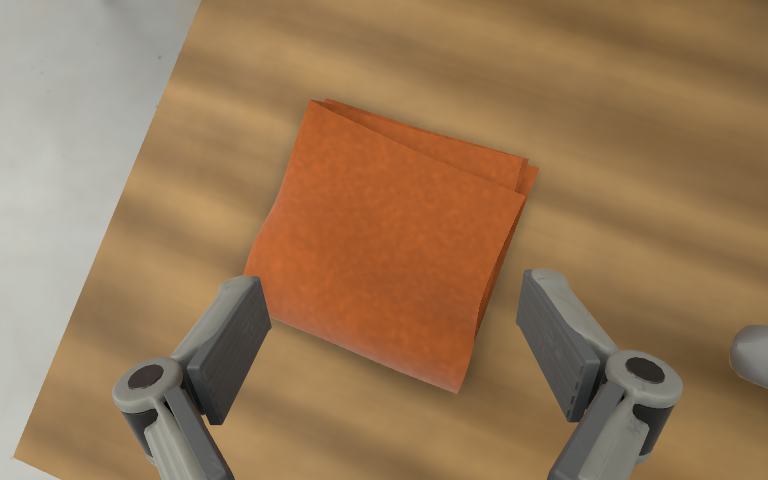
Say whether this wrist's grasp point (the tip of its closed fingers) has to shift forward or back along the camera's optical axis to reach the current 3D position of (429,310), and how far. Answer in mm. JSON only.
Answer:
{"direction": "forward", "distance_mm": 25}

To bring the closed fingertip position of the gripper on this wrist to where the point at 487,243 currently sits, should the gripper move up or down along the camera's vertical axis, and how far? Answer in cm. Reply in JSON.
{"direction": "up", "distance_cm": 2.0}

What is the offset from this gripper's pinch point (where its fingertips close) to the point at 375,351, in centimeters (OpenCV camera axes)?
(-0.7, 2.9, 2.7)

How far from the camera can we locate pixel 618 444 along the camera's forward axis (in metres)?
0.075

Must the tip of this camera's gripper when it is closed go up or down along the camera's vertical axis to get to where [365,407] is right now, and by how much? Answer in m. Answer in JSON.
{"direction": "down", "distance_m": 0.062}

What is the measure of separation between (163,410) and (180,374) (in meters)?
0.011

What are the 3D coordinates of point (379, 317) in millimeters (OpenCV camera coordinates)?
(-2, 35, 158)

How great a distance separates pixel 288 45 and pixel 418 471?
0.774 ft

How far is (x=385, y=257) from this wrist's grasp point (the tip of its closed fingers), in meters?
0.041

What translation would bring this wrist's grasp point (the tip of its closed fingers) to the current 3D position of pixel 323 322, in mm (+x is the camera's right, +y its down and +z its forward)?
(-31, 17, 31)

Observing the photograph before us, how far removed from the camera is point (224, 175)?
0.193 m

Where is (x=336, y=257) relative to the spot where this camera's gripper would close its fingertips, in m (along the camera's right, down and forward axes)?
(-0.025, -0.014, 0.033)

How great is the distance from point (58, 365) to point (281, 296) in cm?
13.4

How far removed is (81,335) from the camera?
19.0 cm

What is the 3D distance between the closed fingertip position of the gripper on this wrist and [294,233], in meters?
0.063

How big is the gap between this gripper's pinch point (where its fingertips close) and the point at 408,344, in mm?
32

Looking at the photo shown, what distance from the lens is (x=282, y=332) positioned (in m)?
0.183

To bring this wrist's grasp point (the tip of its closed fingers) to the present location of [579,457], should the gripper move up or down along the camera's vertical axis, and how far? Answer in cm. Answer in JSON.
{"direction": "down", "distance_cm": 2.0}

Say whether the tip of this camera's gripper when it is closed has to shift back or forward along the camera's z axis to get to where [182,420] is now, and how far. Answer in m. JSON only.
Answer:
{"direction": "back", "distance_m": 0.056}

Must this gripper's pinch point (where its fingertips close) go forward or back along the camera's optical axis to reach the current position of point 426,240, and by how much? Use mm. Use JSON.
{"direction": "forward", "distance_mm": 41}
